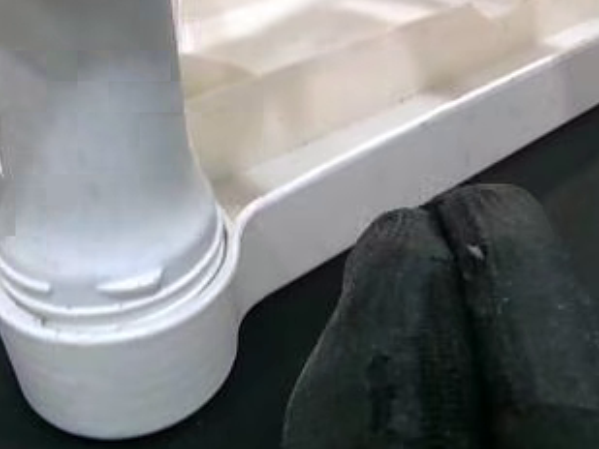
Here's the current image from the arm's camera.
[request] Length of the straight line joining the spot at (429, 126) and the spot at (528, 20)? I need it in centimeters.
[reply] 10.2 cm
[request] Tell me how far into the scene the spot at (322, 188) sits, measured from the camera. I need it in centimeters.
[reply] 15.6 cm
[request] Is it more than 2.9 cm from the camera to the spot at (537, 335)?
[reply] yes
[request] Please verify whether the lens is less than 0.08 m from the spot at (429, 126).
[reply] no
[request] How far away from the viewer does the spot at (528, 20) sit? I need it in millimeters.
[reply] 249 mm
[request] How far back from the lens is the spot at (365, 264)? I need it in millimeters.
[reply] 81 mm
